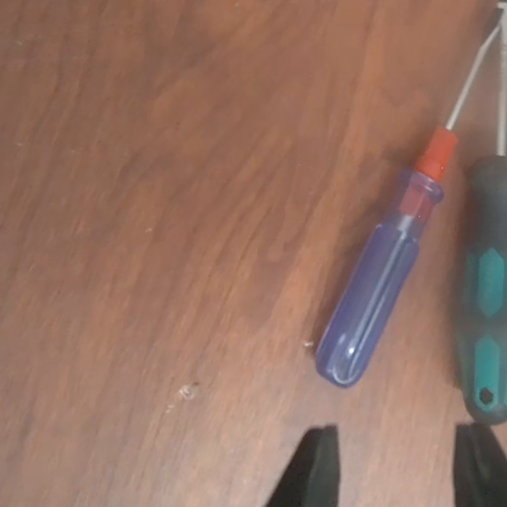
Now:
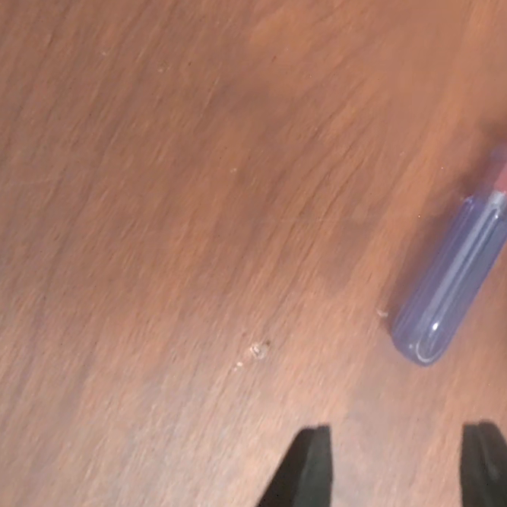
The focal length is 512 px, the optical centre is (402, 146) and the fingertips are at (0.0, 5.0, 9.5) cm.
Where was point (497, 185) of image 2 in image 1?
[402, 209]
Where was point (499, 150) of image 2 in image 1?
[404, 176]
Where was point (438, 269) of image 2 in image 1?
[354, 295]
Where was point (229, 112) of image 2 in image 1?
[140, 179]
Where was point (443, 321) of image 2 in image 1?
[360, 343]
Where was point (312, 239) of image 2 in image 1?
[230, 282]
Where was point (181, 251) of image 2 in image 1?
[106, 310]
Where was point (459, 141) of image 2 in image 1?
[367, 173]
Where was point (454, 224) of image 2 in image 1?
[367, 251]
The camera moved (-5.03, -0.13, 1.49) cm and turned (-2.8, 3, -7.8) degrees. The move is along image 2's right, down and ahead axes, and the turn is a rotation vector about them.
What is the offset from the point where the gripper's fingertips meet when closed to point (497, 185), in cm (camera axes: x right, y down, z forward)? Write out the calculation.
Same point in image 1: (402, 209)
Lens distortion: small
Without the rotation = (402, 209) rotated by (2.8, -3, 7.8) degrees = (368, 181)
Shift in x = 368 - 497 = -129 px
Pixels from centre = 368 - 402 = -34 px
Depth = (focal length · move right - pixels from centre · move ahead) / shift = (512 · (-5.03) - (-34) · 1.49) / (-129) = (-2575.36 - (-50.66)) / (-129) = -2524.7 / (-129) = 19.6 cm
Right of the camera = (x - centre x) · depth / focal length = (497 - 402) · 19.6 / 512 = 3.6 cm
Down from the camera = (y - centre y) · depth / focal length = (185 - 146) · 19.6 / 512 = 1.5 cm
Offset = (right, down, depth) - fingertips = (3.6, 1.5, 19.6) - (0.0, 5.0, 9.5) = (3.6, -3.5, 10.1) cm
Would closing now pinch that exact spot? no
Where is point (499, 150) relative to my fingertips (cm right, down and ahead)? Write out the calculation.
Same point in image 1: (404, 176)
Lens distortion: small
Without the rotation = (404, 176) rotated by (2.8, -3, 7.8) degrees = (375, 149)
Shift in x = 375 - 499 = -124 px
Pixels from centre = 375 - 402 = -27 px
Depth = (focal length · move right - pixels from centre · move ahead) / shift = (512 · (-5.03) - (-27) · 1.49) / (-124) = (-2575.36 - (-40.23)) / (-124) = -2535.13 / (-124) = 20.4 cm
Right of the camera = (x - centre x) · depth / focal length = (499 - 402) · 20.4 / 512 = 3.9 cm
Down from the camera = (y - centre y) · depth / focal length = (150 - 146) · 20.4 / 512 = 0.2 cm
Offset = (right, down, depth) - fingertips = (3.9, 0.2, 20.4) - (0.0, 5.0, 9.5) = (3.9, -4.8, 10.9) cm
Would closing now pinch that exact spot? no
